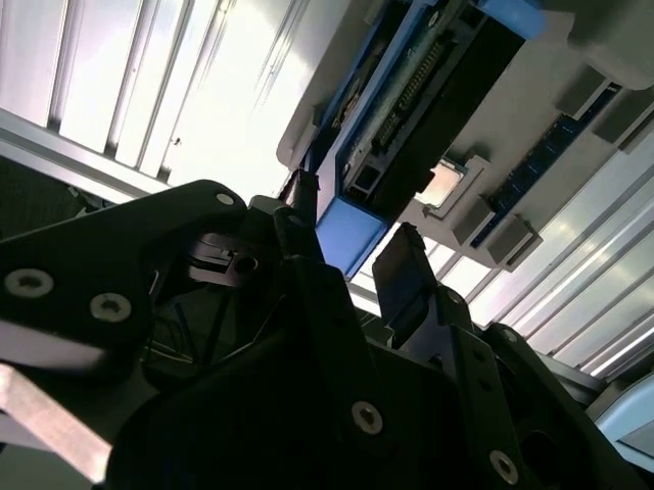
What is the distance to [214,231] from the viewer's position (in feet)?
0.331

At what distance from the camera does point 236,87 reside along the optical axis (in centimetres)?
26.8

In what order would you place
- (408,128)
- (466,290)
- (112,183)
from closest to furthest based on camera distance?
1. (408,128)
2. (112,183)
3. (466,290)

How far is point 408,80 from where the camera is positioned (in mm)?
124

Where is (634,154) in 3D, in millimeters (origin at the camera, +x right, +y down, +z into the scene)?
(225, -64, 291)

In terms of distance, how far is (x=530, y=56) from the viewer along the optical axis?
0.250 metres

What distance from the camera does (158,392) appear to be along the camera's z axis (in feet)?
0.214

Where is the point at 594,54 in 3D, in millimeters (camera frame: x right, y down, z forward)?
(84, -59, 125)

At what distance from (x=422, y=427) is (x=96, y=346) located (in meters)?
0.059

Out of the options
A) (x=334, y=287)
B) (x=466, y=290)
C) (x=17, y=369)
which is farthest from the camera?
(x=466, y=290)

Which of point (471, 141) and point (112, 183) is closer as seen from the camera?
point (471, 141)

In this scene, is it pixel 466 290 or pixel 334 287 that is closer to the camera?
pixel 334 287

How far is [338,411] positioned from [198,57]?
0.844ft

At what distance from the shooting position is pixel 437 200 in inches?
11.40

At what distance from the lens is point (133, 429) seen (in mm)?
57

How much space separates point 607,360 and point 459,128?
0.407 metres

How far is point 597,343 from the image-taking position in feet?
1.298

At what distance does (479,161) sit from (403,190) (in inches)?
6.47

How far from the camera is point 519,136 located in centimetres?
27.6

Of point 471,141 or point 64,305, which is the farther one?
point 471,141

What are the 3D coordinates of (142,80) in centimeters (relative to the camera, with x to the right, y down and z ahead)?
(-12.1, -10.8, 26.7)

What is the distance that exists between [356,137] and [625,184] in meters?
0.266
